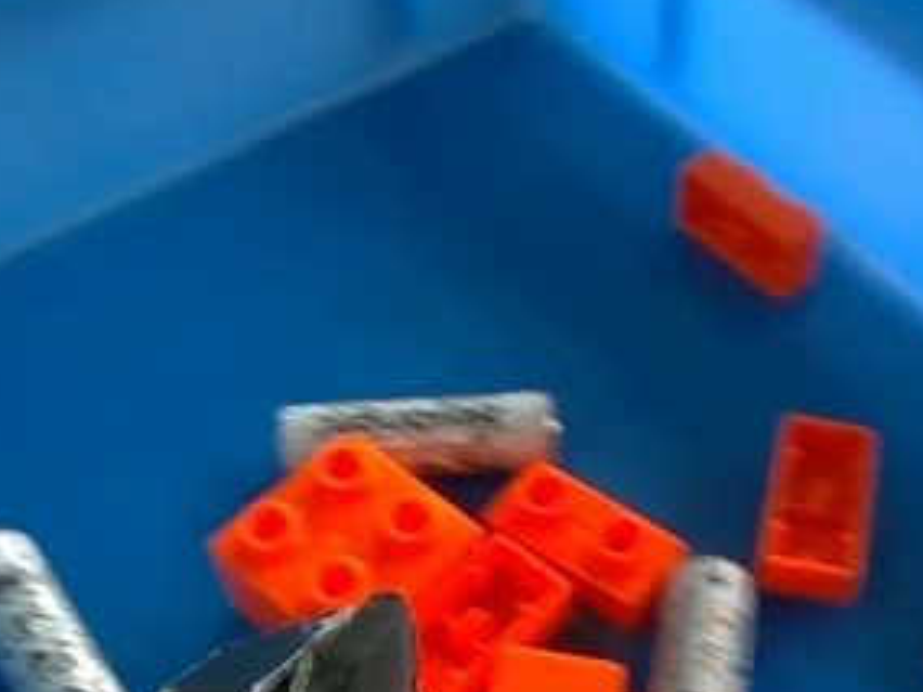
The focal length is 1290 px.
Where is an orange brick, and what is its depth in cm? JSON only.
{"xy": [349, 527], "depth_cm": 20.1}
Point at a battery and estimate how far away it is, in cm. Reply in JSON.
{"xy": [30, 625], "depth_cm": 19.6}
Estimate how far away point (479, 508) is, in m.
0.22
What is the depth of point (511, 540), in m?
0.20
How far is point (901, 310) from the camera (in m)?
0.25
